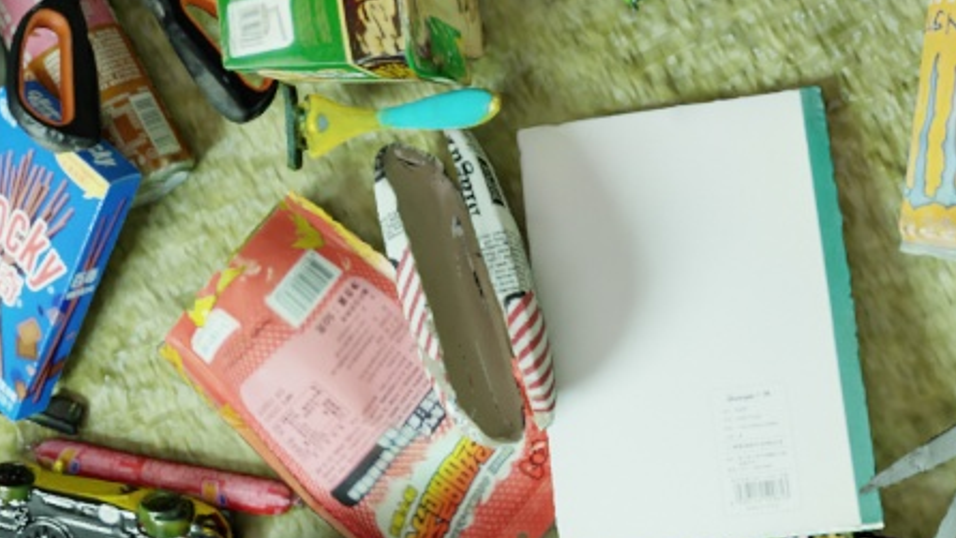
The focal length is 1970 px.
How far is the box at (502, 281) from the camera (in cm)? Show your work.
Edge pixels: (401, 144), (490, 443)
True size across the view: about 14.7 cm
Apparent size = sqrt((490 - 401)^2 + (443 - 144)^2) = 312 px
Depth = focal length * true size / apparent size = 1970 * 14.7 / 312 = 92.8 cm
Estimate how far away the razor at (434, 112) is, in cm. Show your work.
Edge pixels: (284, 129), (500, 103)
True size across the view: about 10.3 cm
Apparent size = sqrt((500 - 284)^2 + (129 - 103)^2) = 218 px
Depth = focal length * true size / apparent size = 1970 * 10.3 / 218 = 93.1 cm
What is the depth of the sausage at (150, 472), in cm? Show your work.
Edge pixels: (33, 453), (297, 502)
True size across the view: about 13.8 cm
Apparent size = sqrt((297 - 33)^2 + (502 - 453)^2) = 269 px
Depth = focal length * true size / apparent size = 1970 * 13.8 / 269 = 101.1 cm
